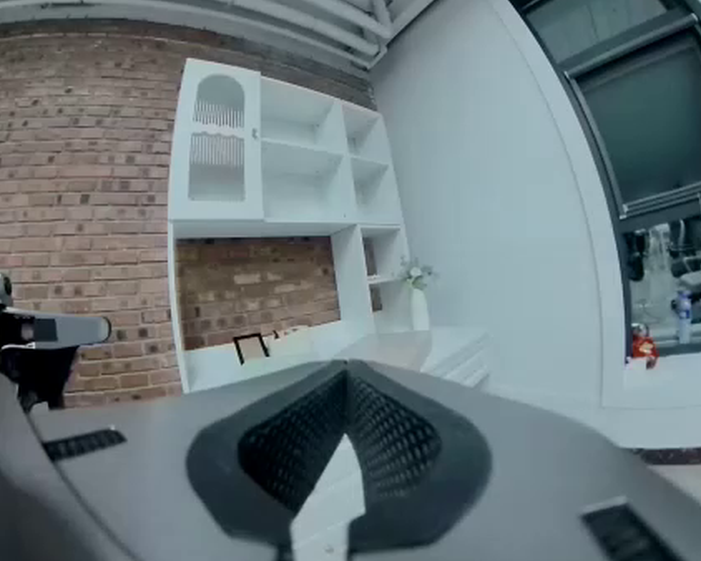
how far is the point at (251,221) from the point at (216,108) in real life
A rough figure will do. Answer: 51 cm
how far is the point at (392,93) from the point at (313,326) in real life
A rough figure will do. Answer: 160 cm
how far is the point at (291,32) from the point at (140,103) in real life
A rough figure will do. Answer: 100 cm
Range to the point at (291,32)? A rough figure will do. Answer: 106 cm
How do the point at (472,351) and the point at (313,326) compare, which is closer to the camera? Answer: the point at (472,351)
